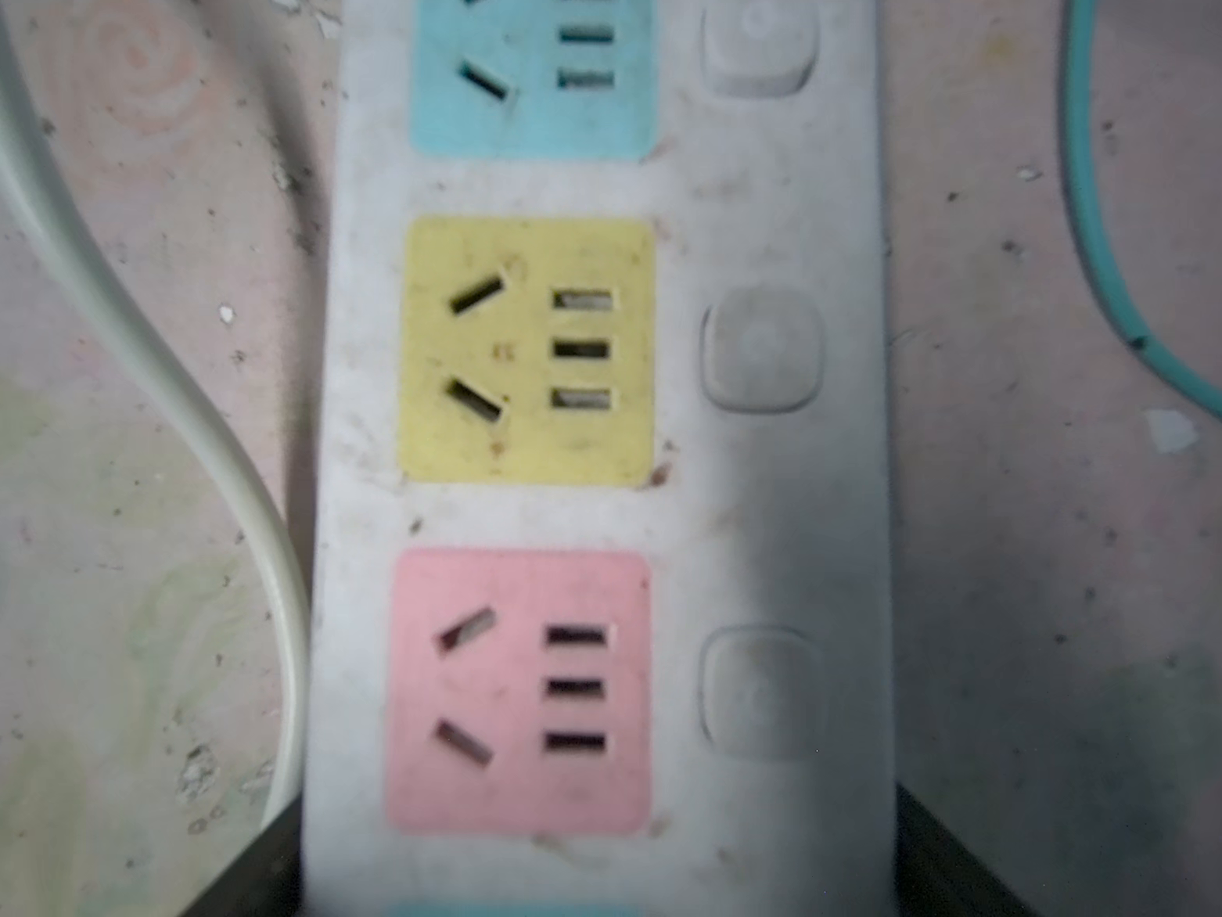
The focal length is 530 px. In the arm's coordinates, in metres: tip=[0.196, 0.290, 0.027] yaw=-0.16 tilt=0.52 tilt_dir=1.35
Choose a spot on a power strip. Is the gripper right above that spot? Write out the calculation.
Power strip: pixel (483, 785)
Spot straight below the gripper: (580, 735)
Offset right in the picture ≈ -0.013 m
Offset up in the picture ≈ 0.016 m, after correcting for the viewing angle (in raw pixels, the point is below the landing spot)
Picture right, in the arm's axes = (cos(yaw), sin(yaw)) = (cos(-0.16), sin(-0.16)) = (0.987, -0.159)
Picture up, in the arm's axes = (-sin(yaw), cos(yaw)) = (0.159, 0.987)
Move = offset right · picture right + offset up · picture up = -0.013 · (0.987, -0.159) + 0.016 · (0.159, 0.987) = (-0.010, 0.018) m
Goal = tip + move = (0.196, 0.290) + (-0.010, 0.018) = (0.186, 0.308) m
Distance to move = √((-0.010)² + 0.018²) = 0.021 m
Lined up (within 0.02 m)? 0.021 ≥ 0.02, so no
